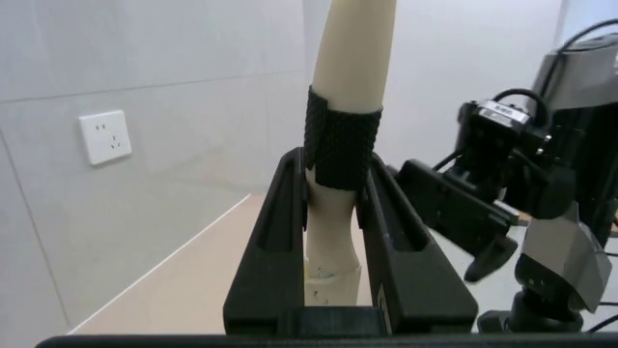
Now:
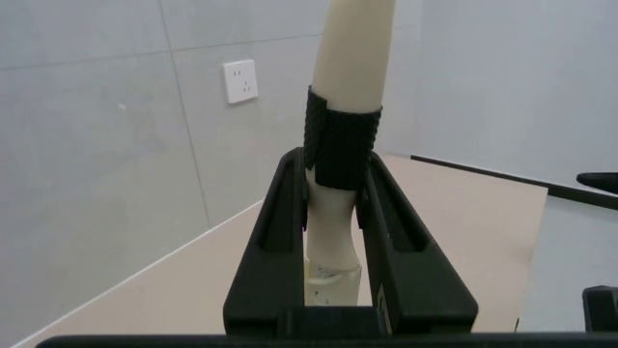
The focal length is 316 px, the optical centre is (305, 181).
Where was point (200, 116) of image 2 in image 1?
[45, 184]
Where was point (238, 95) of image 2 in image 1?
[104, 153]
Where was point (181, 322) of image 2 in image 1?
out of view
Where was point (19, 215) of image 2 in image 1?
out of view
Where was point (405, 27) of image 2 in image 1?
[292, 75]
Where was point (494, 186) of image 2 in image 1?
hidden
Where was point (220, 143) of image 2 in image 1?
[80, 215]
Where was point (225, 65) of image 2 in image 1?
[82, 118]
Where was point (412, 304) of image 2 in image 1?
on the gripper
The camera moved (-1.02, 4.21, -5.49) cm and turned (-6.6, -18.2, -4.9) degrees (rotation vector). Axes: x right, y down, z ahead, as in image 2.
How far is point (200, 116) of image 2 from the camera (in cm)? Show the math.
Same point in image 1: (45, 184)
Lens distortion: small
With the camera's turn undone = (45, 184) rotated by (6.6, 18.2, 4.9) degrees = (183, 135)
Shift in y = 135 - 116 = 19 px
Pixels from centre = 135 - 181 = -46 px
Depth = (focal length * move down - pixels from centre * move ahead) / shift = (316 * 4.21 - (-46) * (-5.49)) / 19 = (1330.36 - 252.54) / 19 = 1077.82 / 19 = 56.7 cm
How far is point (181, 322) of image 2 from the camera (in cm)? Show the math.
Same point in image 1: out of view, so can't triangulate
Depth ~ 47.6 cm
